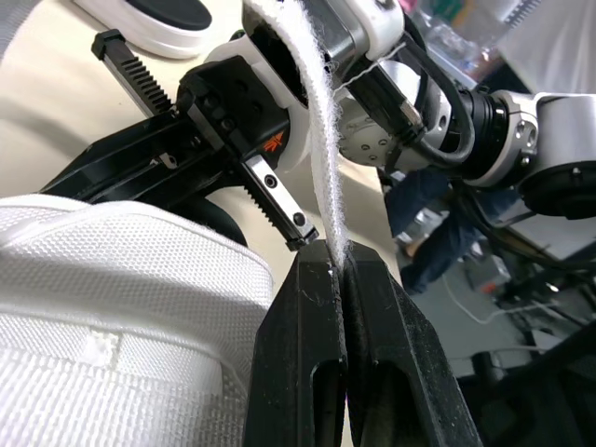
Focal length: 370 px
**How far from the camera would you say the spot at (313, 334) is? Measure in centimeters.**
~6.0 centimeters

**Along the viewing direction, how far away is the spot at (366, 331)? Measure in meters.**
~0.061 meters

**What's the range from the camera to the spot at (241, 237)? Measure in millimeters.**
~159 millimeters

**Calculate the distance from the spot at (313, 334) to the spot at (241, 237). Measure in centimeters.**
~10.3 centimeters

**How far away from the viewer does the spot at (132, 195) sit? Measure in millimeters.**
~128 millimeters

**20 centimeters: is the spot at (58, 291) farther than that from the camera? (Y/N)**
N

